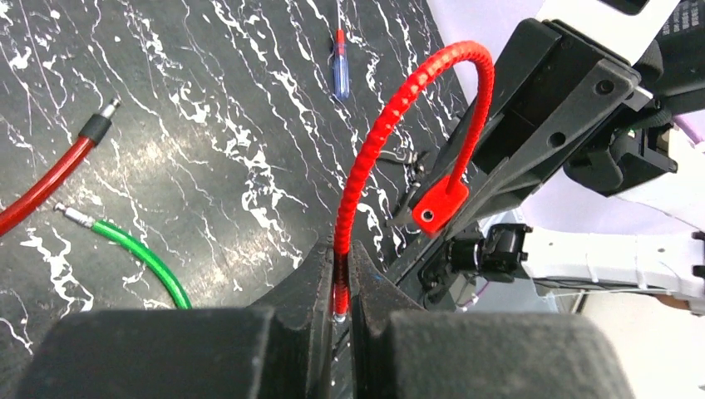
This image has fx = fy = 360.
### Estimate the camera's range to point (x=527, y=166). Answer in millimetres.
197 millimetres

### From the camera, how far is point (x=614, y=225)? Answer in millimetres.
736 millimetres

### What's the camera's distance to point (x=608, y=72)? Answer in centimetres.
17.8 centimetres

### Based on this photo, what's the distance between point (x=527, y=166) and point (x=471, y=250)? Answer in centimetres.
45.0 centimetres

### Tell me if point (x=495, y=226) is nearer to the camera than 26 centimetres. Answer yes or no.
no

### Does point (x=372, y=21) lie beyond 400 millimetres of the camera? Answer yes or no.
yes

